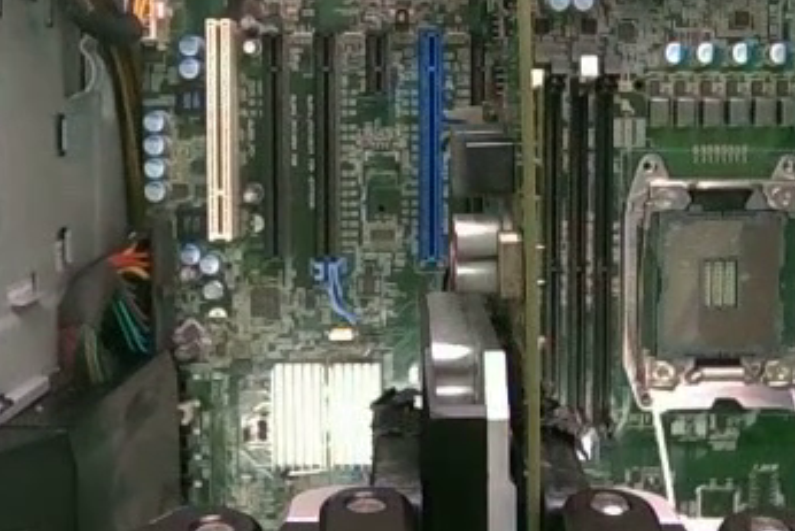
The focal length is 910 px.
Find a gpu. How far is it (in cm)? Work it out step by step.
Position in the image: (474, 516)
Edges: (423, 486), (513, 486)
Apparent size = 513 - 423 = 90 px
Actual size ≈ 1.2 cm
Distance from the camera = focal length * actual size / apparent size = 910 * 1.2 / 90 = 12.1 cm
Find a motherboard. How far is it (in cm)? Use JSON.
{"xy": [708, 54], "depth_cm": 35.1}
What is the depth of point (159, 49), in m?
0.359
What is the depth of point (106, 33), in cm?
30.2
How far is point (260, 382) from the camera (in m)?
0.364
